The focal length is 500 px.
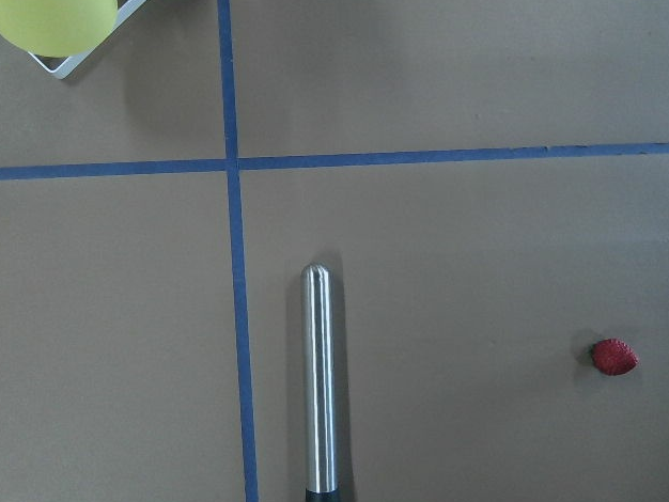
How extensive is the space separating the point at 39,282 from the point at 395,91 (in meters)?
0.32

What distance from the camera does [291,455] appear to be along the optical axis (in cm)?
39.6

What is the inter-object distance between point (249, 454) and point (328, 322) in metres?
0.12

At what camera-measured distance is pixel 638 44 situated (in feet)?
1.43

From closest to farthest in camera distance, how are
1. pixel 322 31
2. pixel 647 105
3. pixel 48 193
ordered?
pixel 48 193, pixel 322 31, pixel 647 105

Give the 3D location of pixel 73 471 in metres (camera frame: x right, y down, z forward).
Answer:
(-0.200, 0.169, 0.379)

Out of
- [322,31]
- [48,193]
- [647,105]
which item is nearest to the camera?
[48,193]

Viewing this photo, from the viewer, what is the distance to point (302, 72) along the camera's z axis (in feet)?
1.33

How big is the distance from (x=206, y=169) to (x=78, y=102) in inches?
4.36

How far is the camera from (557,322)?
0.42 m

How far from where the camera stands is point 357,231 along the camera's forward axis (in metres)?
0.41

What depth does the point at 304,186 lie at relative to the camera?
403 millimetres

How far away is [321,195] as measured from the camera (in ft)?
1.33

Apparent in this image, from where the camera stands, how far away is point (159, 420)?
38.6 cm

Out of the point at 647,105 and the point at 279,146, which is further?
the point at 647,105

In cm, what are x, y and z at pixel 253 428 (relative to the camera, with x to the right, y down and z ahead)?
(-6.4, 14.1, 39.3)

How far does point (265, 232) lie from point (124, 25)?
19.7 centimetres

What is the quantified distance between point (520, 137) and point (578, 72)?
0.259 ft

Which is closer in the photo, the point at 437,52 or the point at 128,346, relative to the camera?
the point at 128,346

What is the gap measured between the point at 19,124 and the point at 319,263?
0.836 ft

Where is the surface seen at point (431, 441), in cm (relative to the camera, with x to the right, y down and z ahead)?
(7.9, 15.7, 40.7)

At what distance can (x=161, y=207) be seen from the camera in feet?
1.28
